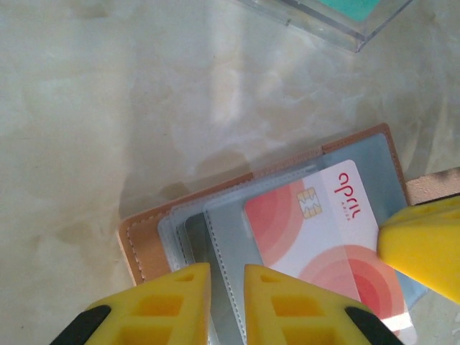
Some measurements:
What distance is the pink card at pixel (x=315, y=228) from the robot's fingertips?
About 4cm.
